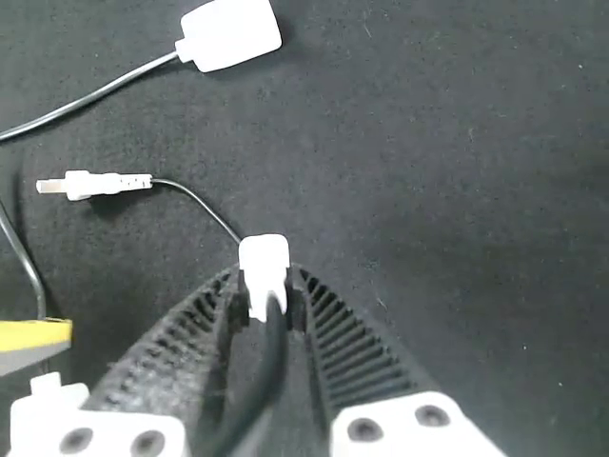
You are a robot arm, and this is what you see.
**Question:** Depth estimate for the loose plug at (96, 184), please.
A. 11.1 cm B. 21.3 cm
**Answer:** B. 21.3 cm

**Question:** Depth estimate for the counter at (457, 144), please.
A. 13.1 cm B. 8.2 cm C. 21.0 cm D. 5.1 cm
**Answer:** C. 21.0 cm

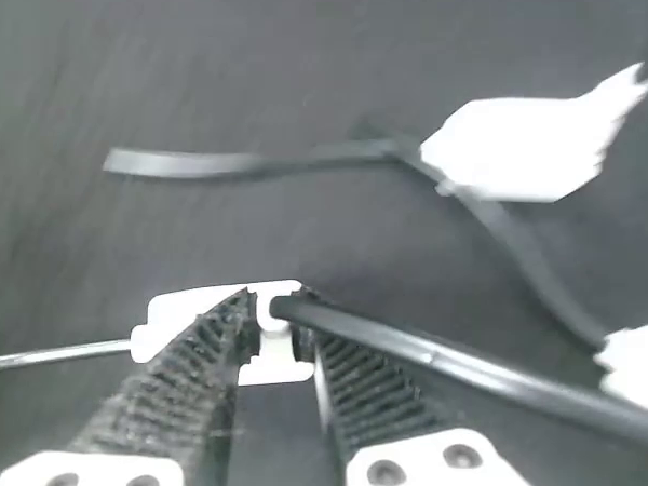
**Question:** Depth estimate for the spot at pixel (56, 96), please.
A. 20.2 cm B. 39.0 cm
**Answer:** A. 20.2 cm

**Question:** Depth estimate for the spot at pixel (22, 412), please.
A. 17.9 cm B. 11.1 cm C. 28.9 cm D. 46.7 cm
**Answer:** A. 17.9 cm

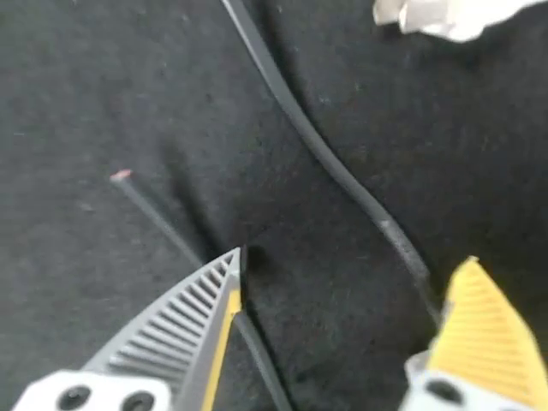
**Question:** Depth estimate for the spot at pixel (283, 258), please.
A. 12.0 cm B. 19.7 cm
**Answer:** A. 12.0 cm

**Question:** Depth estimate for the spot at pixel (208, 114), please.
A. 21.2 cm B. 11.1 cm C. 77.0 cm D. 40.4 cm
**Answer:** B. 11.1 cm

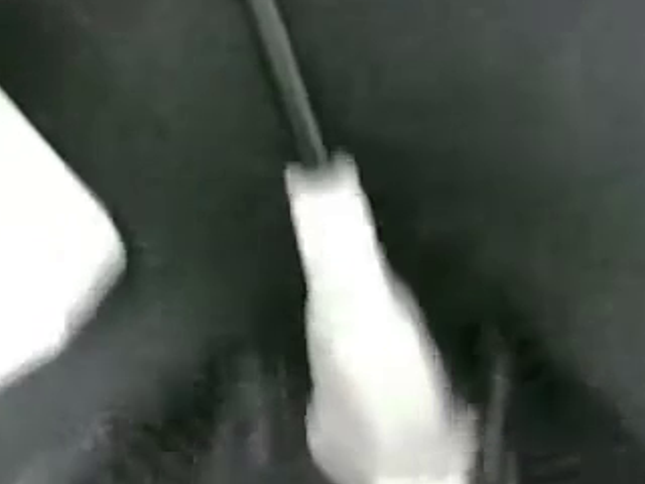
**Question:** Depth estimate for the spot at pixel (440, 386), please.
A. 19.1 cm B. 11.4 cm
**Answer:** B. 11.4 cm

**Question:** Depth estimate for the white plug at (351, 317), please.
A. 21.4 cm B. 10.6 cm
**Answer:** B. 10.6 cm

